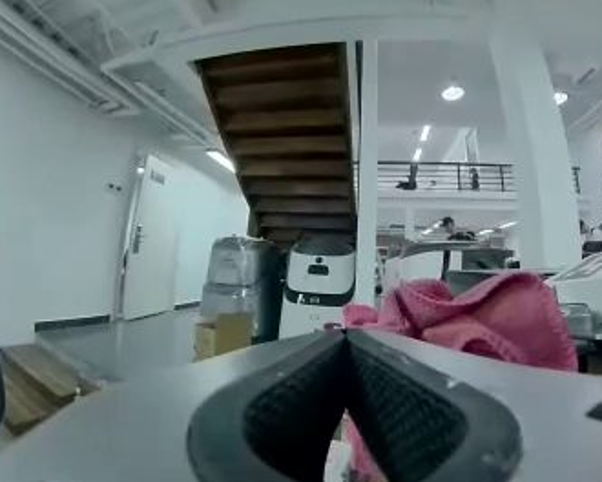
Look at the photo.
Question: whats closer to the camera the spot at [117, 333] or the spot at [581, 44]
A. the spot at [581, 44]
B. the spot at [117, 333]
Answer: A.

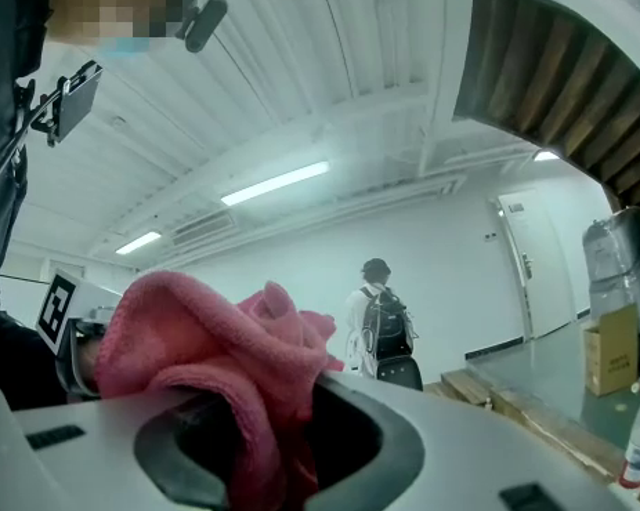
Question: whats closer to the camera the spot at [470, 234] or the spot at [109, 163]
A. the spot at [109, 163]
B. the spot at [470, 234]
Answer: A.

